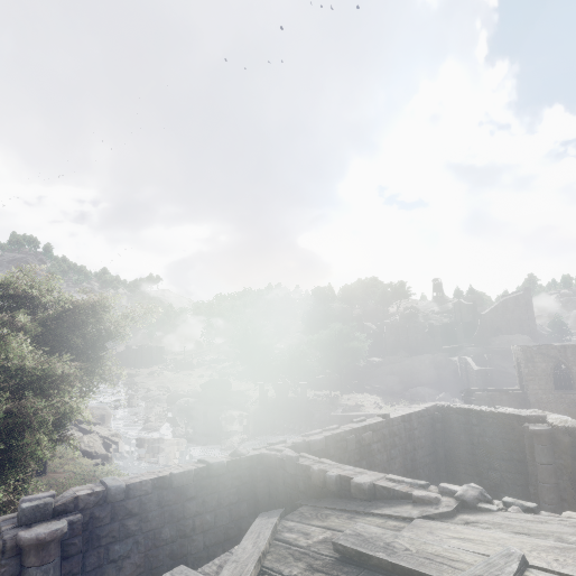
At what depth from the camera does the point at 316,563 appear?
5958 millimetres

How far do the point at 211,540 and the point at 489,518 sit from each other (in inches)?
284

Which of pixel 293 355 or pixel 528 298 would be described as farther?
pixel 528 298

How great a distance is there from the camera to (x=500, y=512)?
5.58m

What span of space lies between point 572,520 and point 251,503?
8.12 m

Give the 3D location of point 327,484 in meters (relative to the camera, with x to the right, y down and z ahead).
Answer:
(0.99, 4.75, 8.53)

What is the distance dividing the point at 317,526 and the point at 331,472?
1406mm

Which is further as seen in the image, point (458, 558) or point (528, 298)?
point (528, 298)

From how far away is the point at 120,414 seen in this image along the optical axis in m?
61.1

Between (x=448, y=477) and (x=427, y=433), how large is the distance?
90.2 inches

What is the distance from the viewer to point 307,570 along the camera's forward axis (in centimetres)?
581

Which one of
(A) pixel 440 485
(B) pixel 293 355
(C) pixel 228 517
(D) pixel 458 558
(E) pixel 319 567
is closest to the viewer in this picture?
(D) pixel 458 558

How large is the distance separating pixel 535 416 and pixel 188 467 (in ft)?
41.5

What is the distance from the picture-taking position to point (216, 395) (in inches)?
2321

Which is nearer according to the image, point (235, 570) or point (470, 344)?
point (235, 570)

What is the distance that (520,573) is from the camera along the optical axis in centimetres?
399

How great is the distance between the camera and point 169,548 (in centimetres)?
900

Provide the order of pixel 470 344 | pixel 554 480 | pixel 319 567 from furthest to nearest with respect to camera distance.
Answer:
1. pixel 470 344
2. pixel 554 480
3. pixel 319 567

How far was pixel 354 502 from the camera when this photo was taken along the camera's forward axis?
308 inches

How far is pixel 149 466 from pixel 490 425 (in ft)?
117

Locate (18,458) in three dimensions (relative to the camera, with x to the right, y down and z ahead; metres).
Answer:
(-9.01, 5.84, 12.87)

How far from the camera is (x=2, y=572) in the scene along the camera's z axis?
7045mm

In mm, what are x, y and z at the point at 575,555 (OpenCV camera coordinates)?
(3495, 3265, 4084)
